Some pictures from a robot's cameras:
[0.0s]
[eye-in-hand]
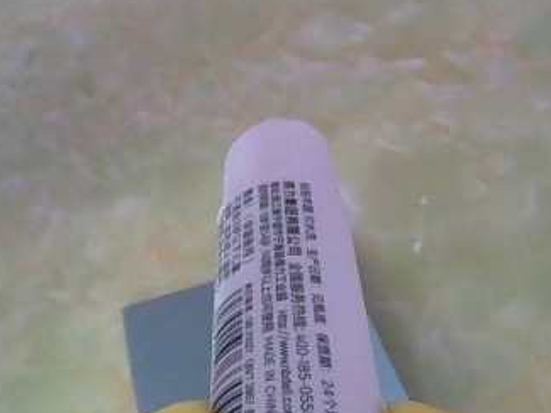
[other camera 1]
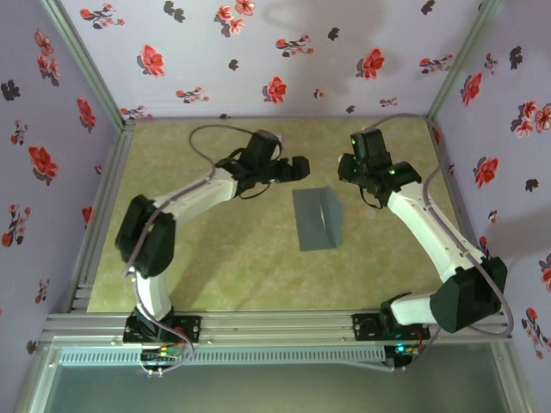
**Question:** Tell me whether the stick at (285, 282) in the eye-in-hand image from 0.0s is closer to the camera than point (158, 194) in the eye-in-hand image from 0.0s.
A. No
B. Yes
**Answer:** B

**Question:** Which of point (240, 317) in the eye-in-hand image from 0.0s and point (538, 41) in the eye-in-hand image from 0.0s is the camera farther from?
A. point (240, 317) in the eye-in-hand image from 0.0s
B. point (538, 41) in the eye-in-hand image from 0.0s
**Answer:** B

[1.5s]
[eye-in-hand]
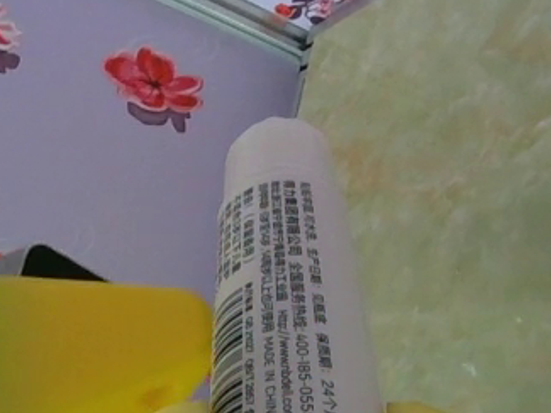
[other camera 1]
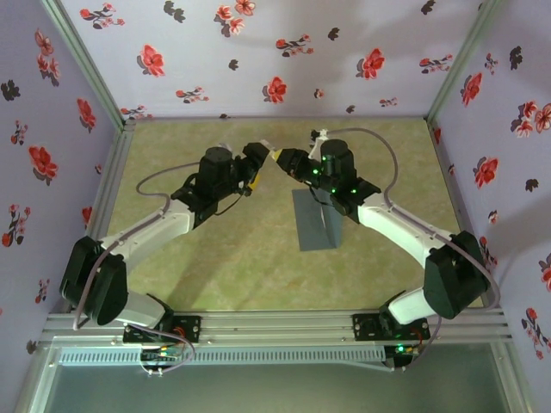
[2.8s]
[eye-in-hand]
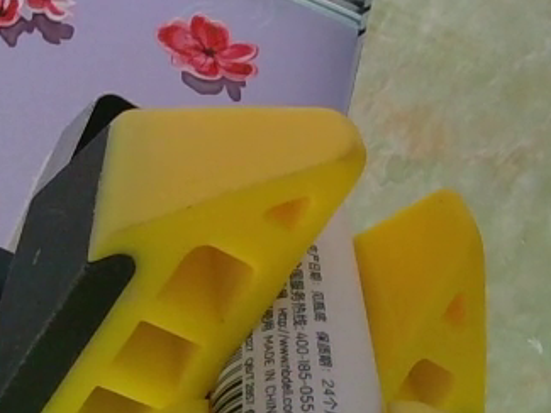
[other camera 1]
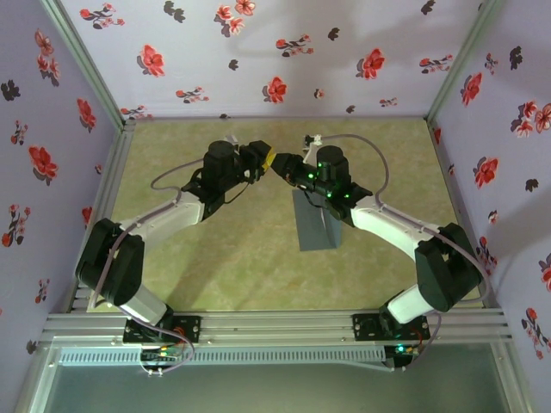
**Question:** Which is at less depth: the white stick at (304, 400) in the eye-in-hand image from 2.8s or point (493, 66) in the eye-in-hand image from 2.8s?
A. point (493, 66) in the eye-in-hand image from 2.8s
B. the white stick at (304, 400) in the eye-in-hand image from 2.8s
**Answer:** B

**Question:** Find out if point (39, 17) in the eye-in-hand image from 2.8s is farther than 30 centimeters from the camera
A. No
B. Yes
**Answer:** B

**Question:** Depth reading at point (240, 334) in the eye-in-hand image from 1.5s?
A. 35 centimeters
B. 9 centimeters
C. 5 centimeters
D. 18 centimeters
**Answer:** B

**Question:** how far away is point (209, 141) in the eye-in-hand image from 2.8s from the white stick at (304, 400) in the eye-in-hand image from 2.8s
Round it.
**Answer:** 4 centimeters.

